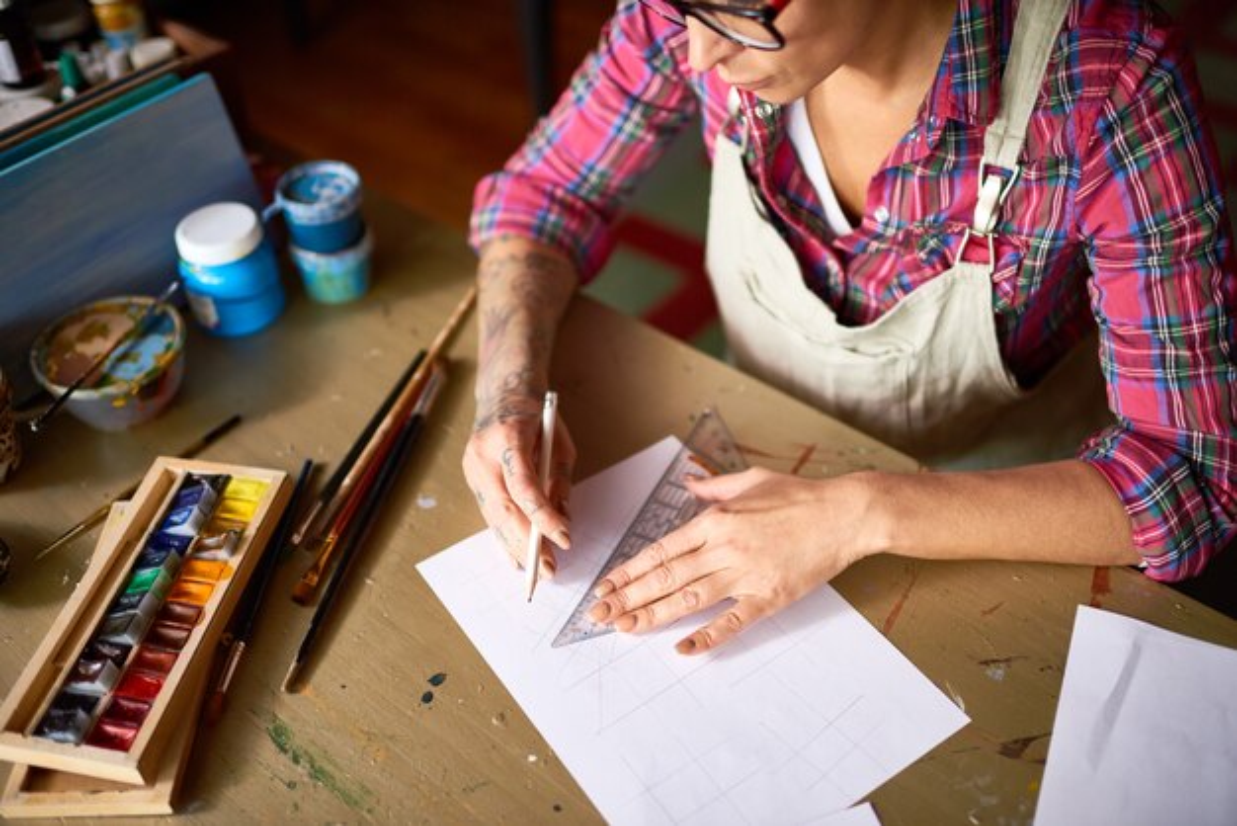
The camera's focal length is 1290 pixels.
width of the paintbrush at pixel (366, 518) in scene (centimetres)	1
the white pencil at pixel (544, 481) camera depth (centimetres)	79
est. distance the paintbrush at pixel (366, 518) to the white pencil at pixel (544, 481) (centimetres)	11
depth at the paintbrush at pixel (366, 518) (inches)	31
